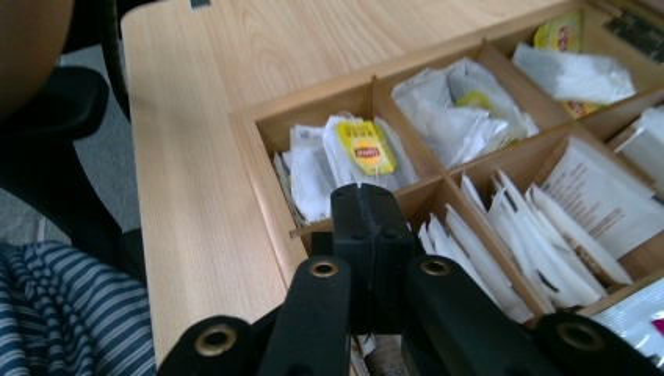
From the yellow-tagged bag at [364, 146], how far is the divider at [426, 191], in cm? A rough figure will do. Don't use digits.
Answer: four centimetres
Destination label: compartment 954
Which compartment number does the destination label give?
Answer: The label gives compartment 954.
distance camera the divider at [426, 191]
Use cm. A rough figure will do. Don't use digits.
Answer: fifteen centimetres
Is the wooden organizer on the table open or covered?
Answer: Open, with no lid on
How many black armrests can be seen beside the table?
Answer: There is one black armrest in view.
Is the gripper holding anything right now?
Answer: Nothing that can be seen
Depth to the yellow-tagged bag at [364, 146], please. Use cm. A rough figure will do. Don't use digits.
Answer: eighteen centimetres
